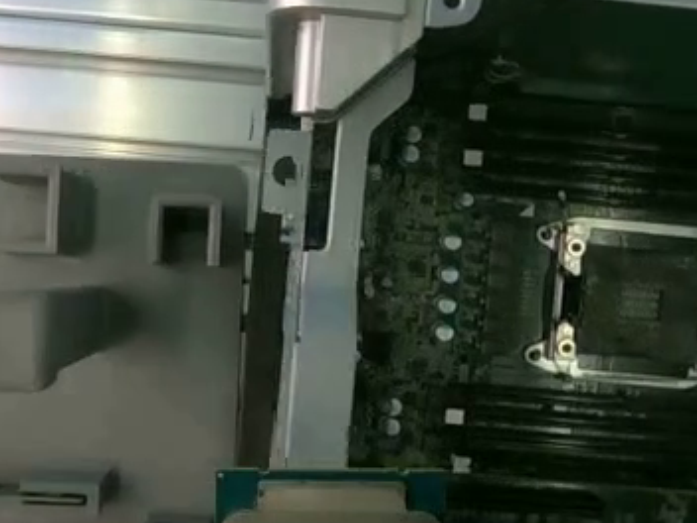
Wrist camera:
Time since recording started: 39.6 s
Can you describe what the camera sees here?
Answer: The view shows a dark circuit board with a metal-framed socket, long slots and small round silver components. A metal strip runs down the middle, and to its left is a grey surface with raised box-like shapes below some shiny metal. A green-edged chip with a pale metal top pokes in at the bottom edge.
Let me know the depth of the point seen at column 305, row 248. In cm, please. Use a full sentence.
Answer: The scene depth at the point seen at column 305, row 248 is 22.7 cm.
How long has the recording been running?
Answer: It has been running for 39.6 s.
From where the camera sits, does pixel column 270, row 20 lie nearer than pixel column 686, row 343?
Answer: yes
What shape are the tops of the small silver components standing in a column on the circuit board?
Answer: They are round.
